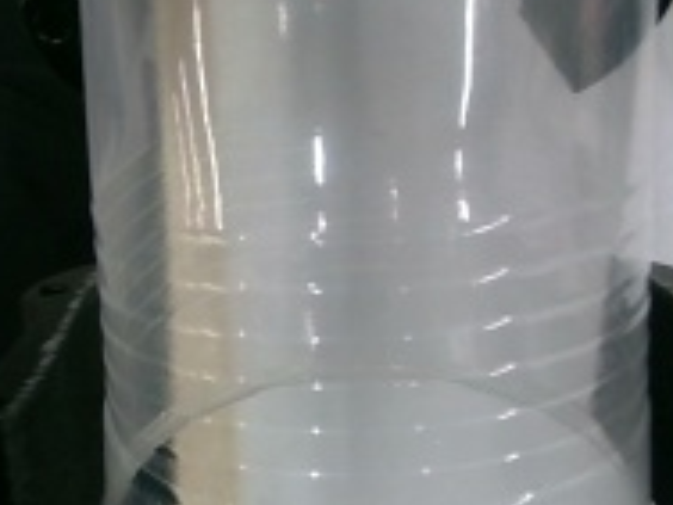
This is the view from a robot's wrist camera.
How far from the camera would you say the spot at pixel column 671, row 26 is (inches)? Roughly 8.8 inches from the viewpoint.
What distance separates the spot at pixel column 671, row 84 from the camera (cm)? Close to 22.1 centimetres.
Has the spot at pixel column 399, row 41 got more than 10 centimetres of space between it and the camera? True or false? False.
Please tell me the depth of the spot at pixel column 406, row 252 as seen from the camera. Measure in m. It's roughly 0.065 metres from the lens.
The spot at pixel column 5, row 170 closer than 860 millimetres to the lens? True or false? True.
